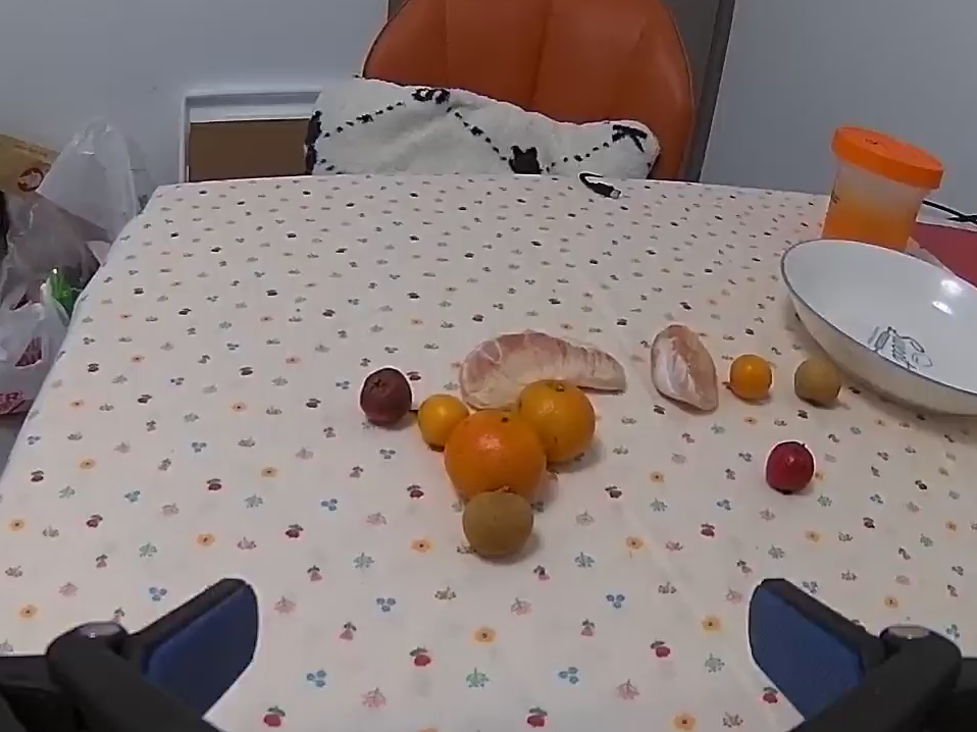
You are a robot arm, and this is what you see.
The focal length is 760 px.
the brown round fruit at (495, 518) how wide
(Unit: centimeters) Just the number.
Answer:
2.7
Pick the farther one: the small red fruit at (789, 467) or the white bowl.
Answer:
white bowl
